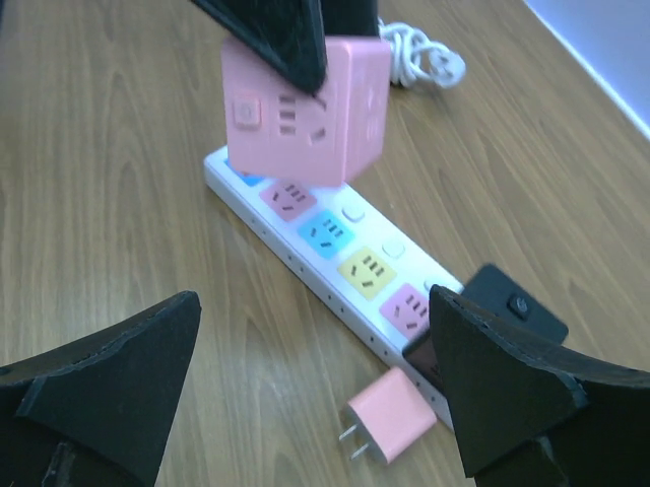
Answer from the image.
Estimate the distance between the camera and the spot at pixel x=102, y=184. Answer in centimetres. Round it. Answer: About 32 cm
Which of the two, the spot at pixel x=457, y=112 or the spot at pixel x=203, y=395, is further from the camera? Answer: The spot at pixel x=457, y=112
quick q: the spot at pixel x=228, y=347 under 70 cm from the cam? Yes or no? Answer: Yes
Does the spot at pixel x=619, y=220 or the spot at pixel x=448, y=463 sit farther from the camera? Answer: The spot at pixel x=619, y=220
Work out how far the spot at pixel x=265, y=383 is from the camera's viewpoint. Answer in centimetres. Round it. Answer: About 26 cm
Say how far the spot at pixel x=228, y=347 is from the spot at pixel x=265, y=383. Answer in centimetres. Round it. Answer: About 4 cm
